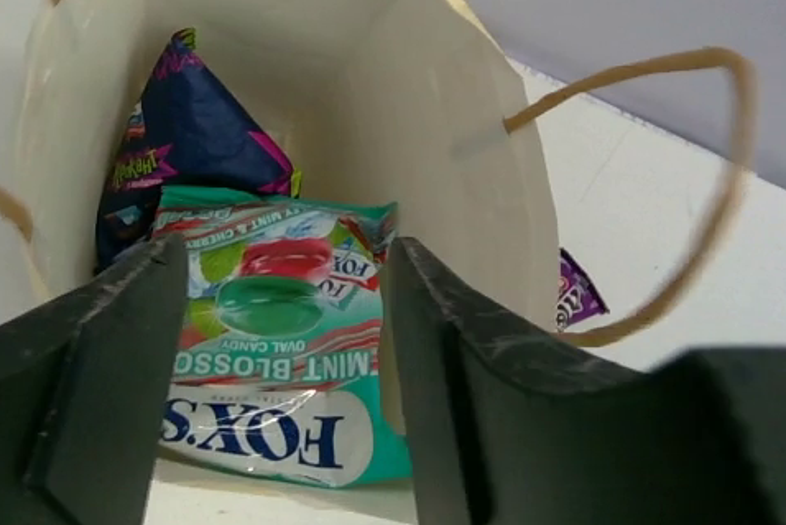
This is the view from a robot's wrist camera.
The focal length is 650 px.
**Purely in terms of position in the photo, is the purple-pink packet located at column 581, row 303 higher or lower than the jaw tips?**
Lower

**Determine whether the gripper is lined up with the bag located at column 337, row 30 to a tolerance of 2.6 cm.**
No

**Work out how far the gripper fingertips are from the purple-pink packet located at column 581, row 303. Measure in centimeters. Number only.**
42.5

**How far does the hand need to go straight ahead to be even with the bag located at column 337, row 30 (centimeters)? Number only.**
15.6

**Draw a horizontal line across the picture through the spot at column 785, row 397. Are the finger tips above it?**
Yes

